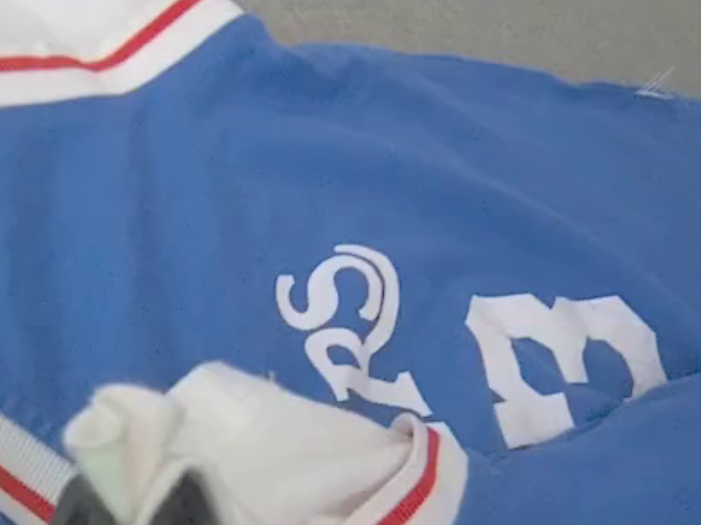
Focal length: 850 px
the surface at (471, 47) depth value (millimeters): 389
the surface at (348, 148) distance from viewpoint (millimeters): 284
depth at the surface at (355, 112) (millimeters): 306
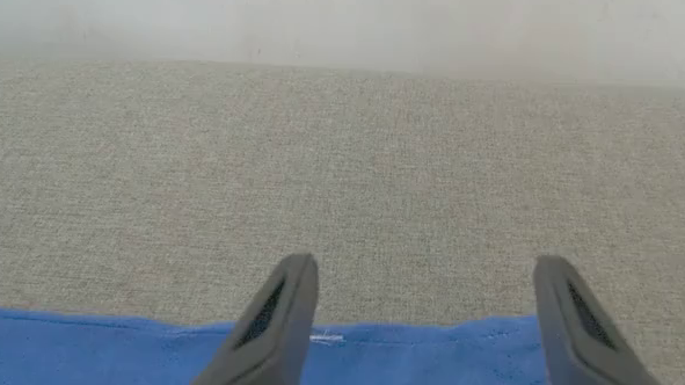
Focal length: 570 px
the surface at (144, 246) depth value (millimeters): 255
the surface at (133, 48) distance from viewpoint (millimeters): 521
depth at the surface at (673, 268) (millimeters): 242
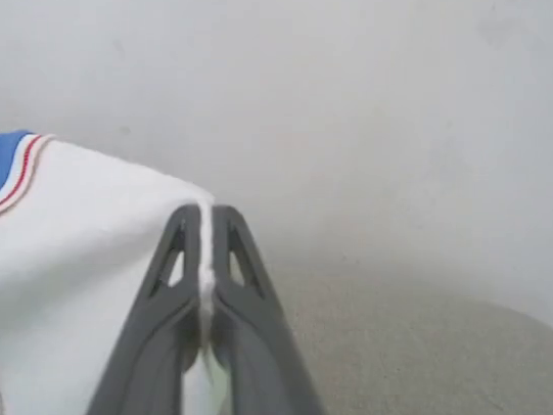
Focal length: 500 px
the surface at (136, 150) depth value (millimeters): 504
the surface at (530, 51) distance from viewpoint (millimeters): 425
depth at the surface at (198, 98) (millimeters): 458
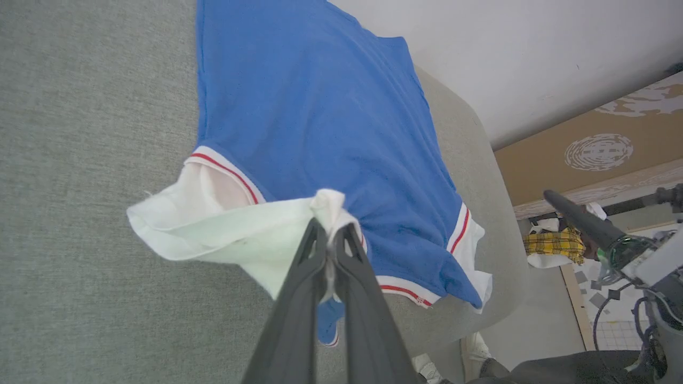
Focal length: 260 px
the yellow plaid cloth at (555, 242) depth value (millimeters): 1259
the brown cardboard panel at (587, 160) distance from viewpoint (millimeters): 872
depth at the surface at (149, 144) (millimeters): 167
